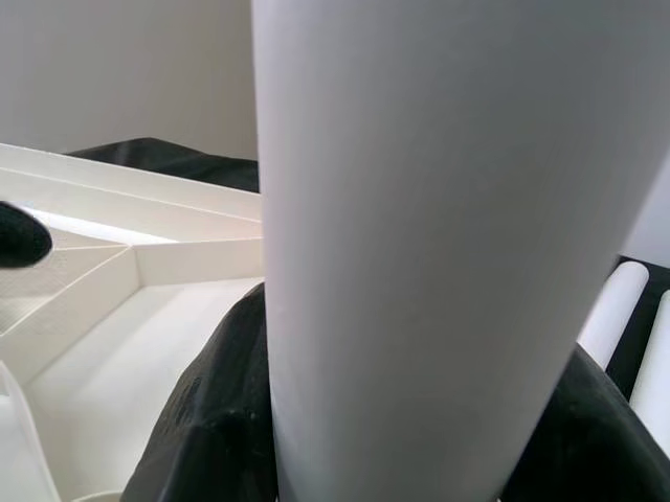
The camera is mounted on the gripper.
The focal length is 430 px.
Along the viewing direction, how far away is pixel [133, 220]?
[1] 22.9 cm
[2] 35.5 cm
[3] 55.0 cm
2
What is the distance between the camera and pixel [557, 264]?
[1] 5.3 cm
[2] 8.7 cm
1
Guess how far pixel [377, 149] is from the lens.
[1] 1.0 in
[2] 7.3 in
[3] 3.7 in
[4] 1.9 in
4
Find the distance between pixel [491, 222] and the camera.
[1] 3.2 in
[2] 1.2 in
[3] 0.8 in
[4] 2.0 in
4
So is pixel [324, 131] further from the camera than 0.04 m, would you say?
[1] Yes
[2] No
1
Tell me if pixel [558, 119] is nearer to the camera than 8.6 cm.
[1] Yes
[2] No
1
